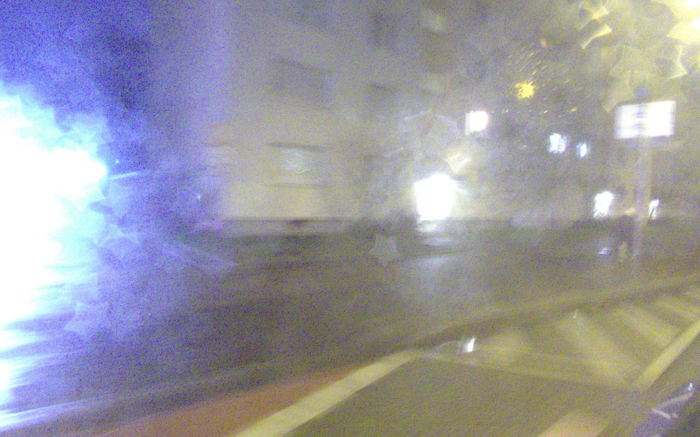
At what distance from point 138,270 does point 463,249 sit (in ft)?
30.1

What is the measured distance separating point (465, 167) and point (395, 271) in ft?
42.4

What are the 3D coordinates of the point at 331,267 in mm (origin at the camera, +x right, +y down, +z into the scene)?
(-408, 1018, 8938)

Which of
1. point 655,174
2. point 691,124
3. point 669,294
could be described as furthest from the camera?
point 691,124

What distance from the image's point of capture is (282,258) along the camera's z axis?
912 centimetres

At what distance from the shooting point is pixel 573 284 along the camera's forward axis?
810 centimetres

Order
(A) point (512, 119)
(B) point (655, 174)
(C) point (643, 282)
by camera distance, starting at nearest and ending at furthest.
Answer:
(C) point (643, 282) < (A) point (512, 119) < (B) point (655, 174)

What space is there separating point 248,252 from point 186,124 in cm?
922

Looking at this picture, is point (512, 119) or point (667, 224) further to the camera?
point (667, 224)

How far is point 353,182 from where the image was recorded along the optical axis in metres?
15.6

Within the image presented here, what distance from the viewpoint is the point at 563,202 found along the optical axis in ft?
86.0

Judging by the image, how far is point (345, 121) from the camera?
1551 cm

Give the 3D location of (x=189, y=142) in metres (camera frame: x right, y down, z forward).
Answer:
(-6.39, -2.92, 16.09)

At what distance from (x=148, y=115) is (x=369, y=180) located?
1370 centimetres

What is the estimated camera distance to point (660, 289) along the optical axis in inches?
334

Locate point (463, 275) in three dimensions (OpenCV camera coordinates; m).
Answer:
(2.29, 1.12, 8.44)

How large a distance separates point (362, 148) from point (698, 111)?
5649cm

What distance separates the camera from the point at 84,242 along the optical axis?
37.3 feet

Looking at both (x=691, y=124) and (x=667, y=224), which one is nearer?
(x=667, y=224)

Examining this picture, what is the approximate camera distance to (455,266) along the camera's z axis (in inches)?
380

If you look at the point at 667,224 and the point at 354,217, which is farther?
the point at 667,224

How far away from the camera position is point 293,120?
14.2 metres

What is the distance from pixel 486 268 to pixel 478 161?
1238cm
